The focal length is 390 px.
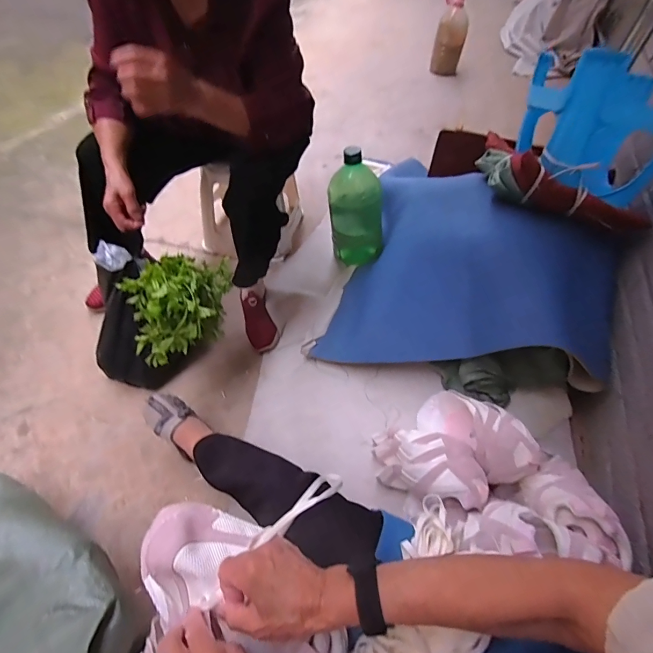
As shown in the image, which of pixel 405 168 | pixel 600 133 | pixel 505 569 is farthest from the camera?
pixel 405 168

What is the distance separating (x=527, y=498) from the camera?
2.401 feet

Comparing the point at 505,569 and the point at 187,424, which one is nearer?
the point at 505,569

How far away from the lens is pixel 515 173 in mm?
935

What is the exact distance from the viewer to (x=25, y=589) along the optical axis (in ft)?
1.97

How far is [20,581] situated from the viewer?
606 mm

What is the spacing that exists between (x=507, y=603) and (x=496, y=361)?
655 mm

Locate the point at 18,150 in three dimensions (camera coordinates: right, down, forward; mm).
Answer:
(-1338, -764, 1695)

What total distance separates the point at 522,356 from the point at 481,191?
1.587ft

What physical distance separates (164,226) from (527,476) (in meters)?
1.40

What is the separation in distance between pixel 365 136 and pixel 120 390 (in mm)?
1497

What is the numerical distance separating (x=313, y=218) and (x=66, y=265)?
83.5 centimetres

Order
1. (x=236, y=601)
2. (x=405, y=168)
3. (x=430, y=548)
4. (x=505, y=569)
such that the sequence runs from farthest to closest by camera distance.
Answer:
(x=405, y=168), (x=430, y=548), (x=236, y=601), (x=505, y=569)

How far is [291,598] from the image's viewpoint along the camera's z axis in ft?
1.17

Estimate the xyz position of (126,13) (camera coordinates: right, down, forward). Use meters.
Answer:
(-0.376, -0.590, 0.734)

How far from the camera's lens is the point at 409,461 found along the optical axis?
2.502 ft

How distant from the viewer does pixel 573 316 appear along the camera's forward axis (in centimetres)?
89.3

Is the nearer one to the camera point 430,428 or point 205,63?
point 205,63

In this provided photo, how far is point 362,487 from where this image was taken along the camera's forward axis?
84.8cm

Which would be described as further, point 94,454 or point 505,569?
point 94,454

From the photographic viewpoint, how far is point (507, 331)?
2.921ft

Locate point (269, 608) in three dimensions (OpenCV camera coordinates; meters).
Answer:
(-0.051, 0.253, 0.350)

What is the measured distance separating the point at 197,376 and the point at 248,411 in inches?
6.48
